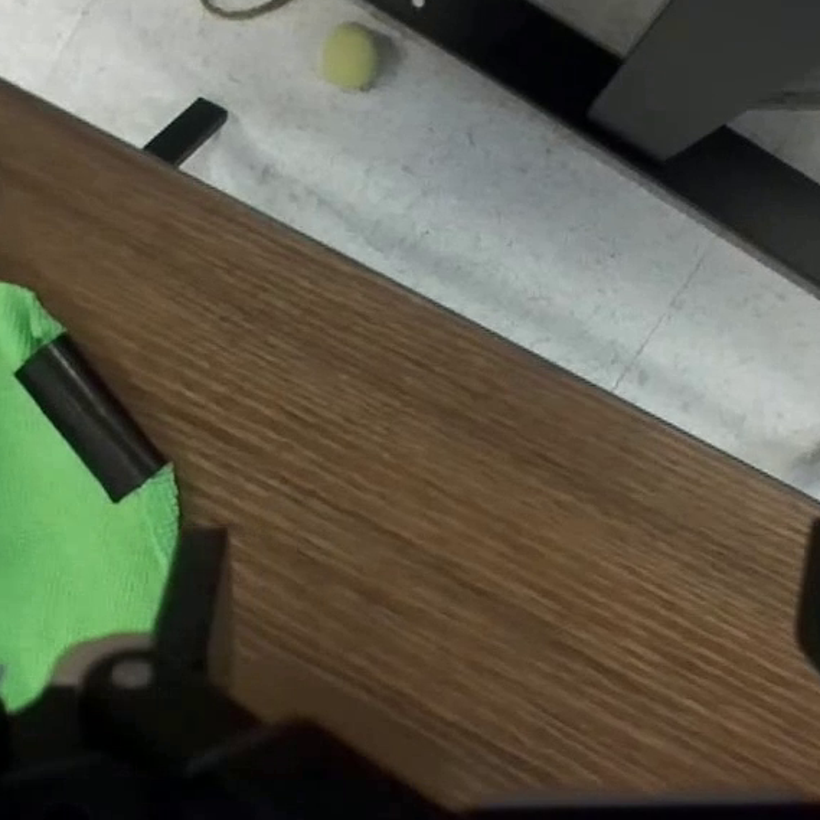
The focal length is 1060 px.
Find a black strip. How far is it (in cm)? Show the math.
Location: (64, 385)
Edges: (37, 350), (142, 485)
Span in pixels = sqrt((142 - 37)^2 + (485 - 350)^2) = 171 px
Physical span ≈ 4.8 cm
Depth = focal length * physical span / span in pixels = 1060 * 4.8 / 171 = 29.8 cm
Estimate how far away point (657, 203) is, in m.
1.01
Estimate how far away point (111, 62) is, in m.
1.09
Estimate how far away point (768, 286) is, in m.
1.01
